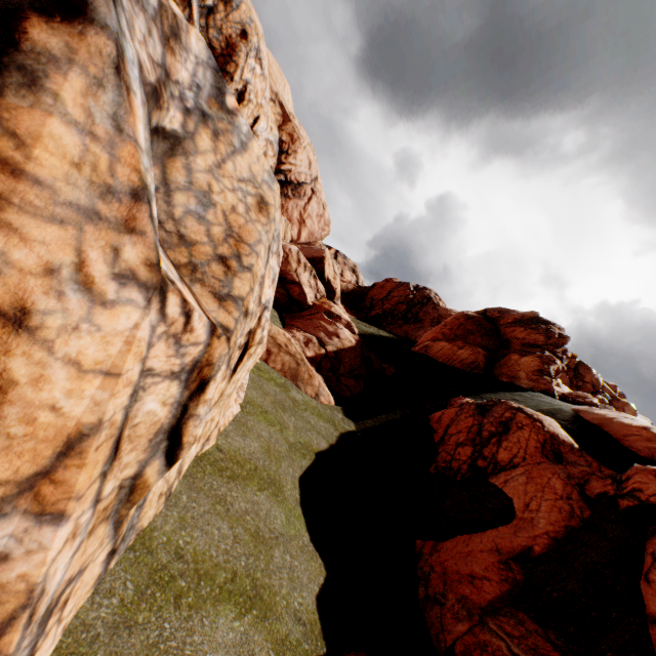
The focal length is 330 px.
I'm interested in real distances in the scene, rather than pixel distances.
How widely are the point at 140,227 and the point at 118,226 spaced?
0.81 ft

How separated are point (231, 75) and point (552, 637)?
174 feet

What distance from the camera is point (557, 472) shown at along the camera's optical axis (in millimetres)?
11953

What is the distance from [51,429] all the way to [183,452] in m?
2.53

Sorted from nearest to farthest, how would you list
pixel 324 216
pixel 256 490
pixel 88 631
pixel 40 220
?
pixel 40 220 < pixel 88 631 < pixel 256 490 < pixel 324 216

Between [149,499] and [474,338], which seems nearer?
[149,499]

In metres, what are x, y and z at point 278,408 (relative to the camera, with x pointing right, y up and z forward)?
(-2.06, -3.33, 13.56)

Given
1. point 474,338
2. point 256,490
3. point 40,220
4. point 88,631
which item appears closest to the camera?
point 40,220

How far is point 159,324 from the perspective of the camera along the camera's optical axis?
4.25 metres

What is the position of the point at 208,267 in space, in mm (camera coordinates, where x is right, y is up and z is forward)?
(-2014, 1028, 5531)

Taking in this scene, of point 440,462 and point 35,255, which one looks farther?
point 440,462

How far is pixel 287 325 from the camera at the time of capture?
2381 centimetres

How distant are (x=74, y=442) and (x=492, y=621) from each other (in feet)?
35.3

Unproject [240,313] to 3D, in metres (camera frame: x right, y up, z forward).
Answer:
(-1.59, 0.27, 5.96)

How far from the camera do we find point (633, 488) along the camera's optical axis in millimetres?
10469

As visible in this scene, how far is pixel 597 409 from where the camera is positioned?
17297 mm

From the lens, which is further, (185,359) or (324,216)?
(324,216)

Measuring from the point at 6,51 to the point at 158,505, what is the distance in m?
6.97

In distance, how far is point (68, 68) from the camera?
2.83m

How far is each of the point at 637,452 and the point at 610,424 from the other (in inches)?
71.4

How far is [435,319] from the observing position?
1864 inches

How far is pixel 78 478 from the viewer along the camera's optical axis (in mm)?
3566

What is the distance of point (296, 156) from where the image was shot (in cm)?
6378
